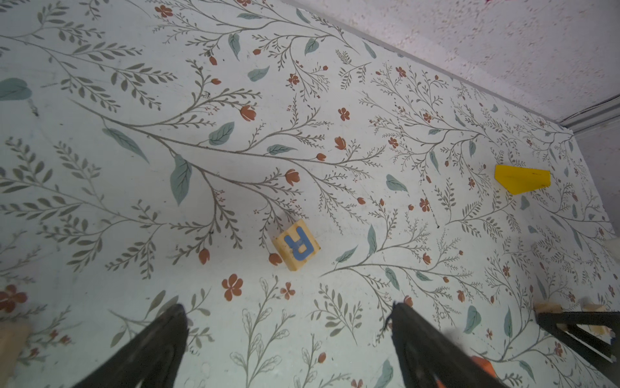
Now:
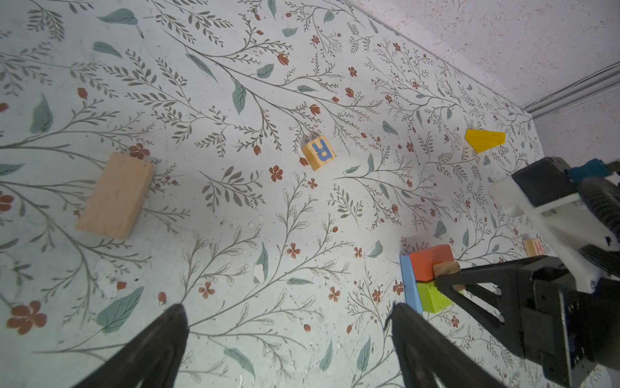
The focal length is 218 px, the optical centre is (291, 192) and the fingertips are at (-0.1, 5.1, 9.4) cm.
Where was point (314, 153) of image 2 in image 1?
[288, 251]
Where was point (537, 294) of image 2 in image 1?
out of view
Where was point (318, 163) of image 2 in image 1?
[294, 263]
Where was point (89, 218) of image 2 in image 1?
out of view
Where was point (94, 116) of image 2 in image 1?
out of view
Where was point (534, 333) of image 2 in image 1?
out of view
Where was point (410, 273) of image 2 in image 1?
out of view
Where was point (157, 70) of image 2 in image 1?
[55, 160]
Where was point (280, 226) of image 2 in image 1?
[237, 373]
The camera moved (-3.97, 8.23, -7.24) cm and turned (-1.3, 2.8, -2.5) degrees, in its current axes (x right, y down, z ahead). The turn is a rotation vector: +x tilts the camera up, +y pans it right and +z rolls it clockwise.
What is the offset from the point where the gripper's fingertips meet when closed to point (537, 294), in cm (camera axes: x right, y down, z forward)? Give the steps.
Match in image 1: out of view, so can't triangulate
Estimated depth ≈ 16.3 cm
Right of the camera ≈ 18.4 cm
Down from the camera ≈ 7.1 cm
From the fingertips = (right, down, depth) − fingertips = (18.4, 7.1, 16.3) − (-0.1, 5.1, 9.4) = (18.5, 2.0, 6.9) cm
Would closing now pinch that exact spot? no
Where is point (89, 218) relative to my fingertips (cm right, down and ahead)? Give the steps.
Match in image 1: out of view, so can't triangulate
Estimated depth ≈ 15.7 cm
Right of the camera = (x − centre x) × depth / focal length = (89 − 291) × 15.7 / 218 = -14.5 cm
Down from the camera = (y − centre y) × depth / focal length = (218 − 192) × 15.7 / 218 = 1.9 cm
From the fingertips = (right, down, depth) − fingertips = (-14.5, 1.9, 15.7) − (-0.1, 5.1, 9.4) = (-14.4, -3.2, 6.3) cm
Would closing now pinch that exact spot? no
